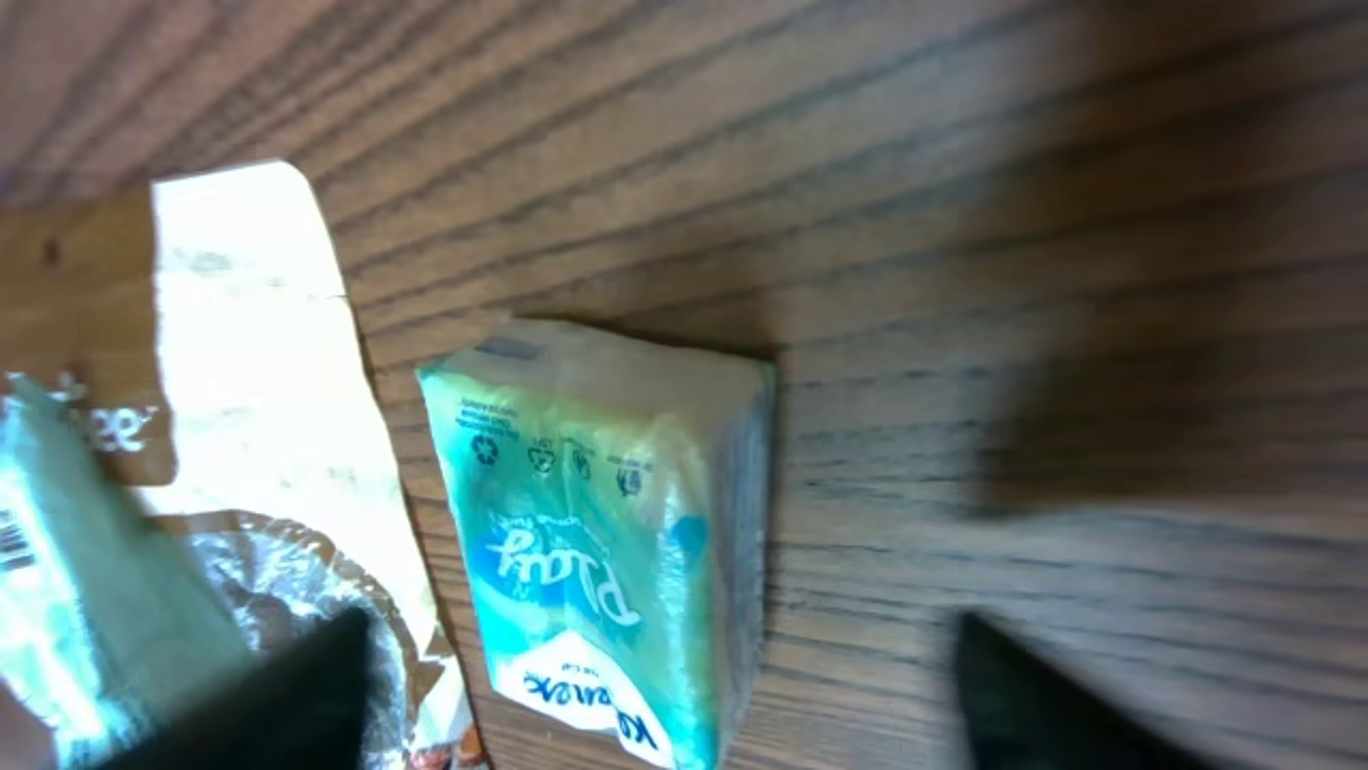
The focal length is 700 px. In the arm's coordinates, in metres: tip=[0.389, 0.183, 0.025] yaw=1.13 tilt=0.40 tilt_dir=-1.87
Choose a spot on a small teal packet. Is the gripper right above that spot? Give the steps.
Small teal packet: at (601, 428)
Spot straight below the gripper: (685, 619)
Gap right in the image ≈ -0.014 m
Gap up in the image ≈ 0.027 m
Image right, in the arm's axes = (cos(yaw), sin(yaw)) = (cos(1.13), sin(1.13)) = (0.427, 0.904)
Image up, in the arm's axes = (-sin(yaw), cos(yaw)) = (-0.904, 0.427)
Move = gap right · image right + gap up · image up = -0.014 · (0.427, 0.904) + 0.027 · (-0.904, 0.427) = (-0.030, -0.001) m
New position = tip + move = (0.389, 0.183) + (-0.030, -0.001) = (0.359, 0.182) m
Length of the move = √((-0.030)² + (-0.001)²) = 0.030 m
Lined up (within 0.02 m)? 0.030 ≥ 0.02, so no
